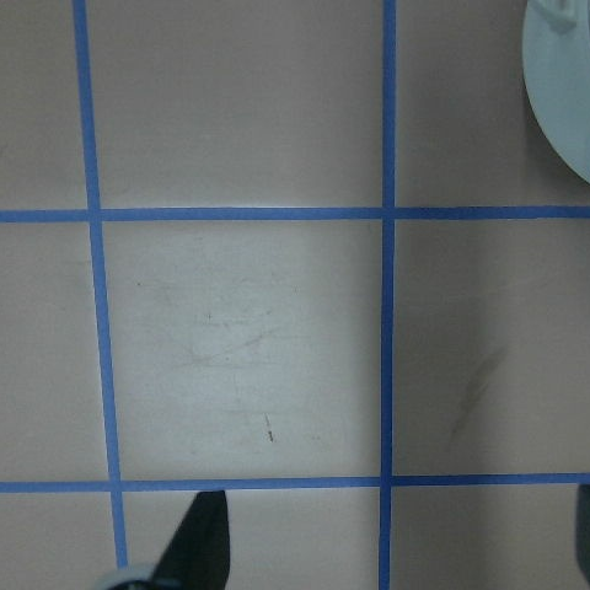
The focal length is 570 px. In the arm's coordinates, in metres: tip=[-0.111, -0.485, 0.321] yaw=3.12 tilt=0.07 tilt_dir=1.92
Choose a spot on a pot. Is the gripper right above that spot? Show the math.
Pot: pixel (559, 112)
Going straight down, the gripper lands at: (359, 301)
Gap right in the image ≈ 0.134 m
Gap up in the image ≈ 0.141 m
Image right, in the arm's axes = (cos(yaw), sin(yaw)) = (cos(3.12), sin(3.12)) = (-1.000, 0.022)
Image up, in the arm's axes = (-sin(yaw), cos(yaw)) = (-0.022, -1.000)
Move = gap right · image right + gap up · image up = 0.134 · (-1.000, 0.022) + 0.141 · (-0.022, -1.000) = (-0.137, -0.138) m
Goal = tip + move = (-0.111, -0.485) + (-0.137, -0.138) = (-0.248, -0.623) m
Length of the move = √((-0.137)² + (-0.138)²) = 0.194 m
Lined up (within 0.02 m)? 0.194 ≥ 0.02, so no
